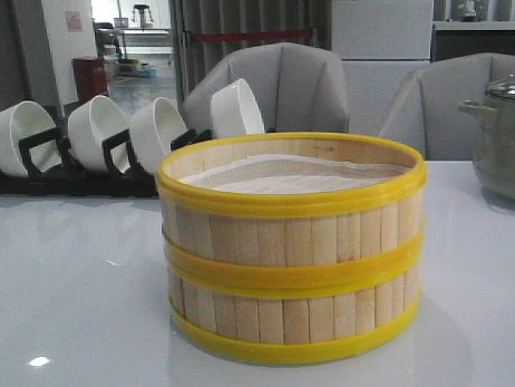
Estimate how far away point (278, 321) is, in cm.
38.9
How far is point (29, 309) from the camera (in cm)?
48.6
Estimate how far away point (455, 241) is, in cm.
62.5
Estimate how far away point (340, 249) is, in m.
0.376
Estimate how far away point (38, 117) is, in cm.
82.3
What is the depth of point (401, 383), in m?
0.387
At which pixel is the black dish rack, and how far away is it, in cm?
(47, 172), 82.9 cm
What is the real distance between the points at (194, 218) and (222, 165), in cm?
16.4
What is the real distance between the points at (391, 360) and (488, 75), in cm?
88.1
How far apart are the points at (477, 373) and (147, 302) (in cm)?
29.4
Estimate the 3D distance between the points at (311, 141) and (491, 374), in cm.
29.1
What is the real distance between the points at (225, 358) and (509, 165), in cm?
45.8
